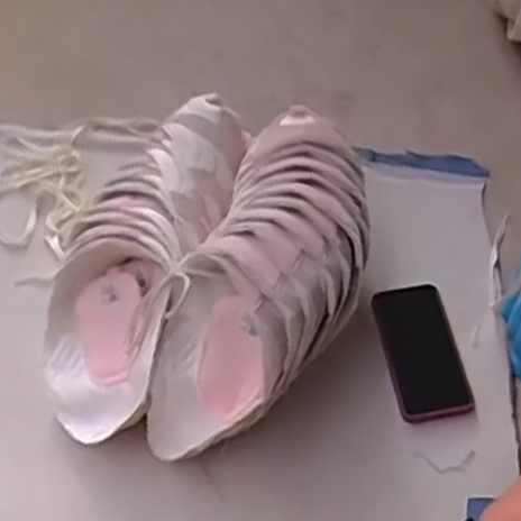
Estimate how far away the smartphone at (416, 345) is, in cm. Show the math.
Edges: (405, 287), (441, 418)
Real size across the line of sight ~ 15.6 cm
Size in pixels = sqrt((441 - 405)**2 + (418 - 287)**2) = 136 px
Focal length ~ 790 px
Distance = focal length * real size / size in pixels = 790 * 15.6 / 136 = 90.6 cm
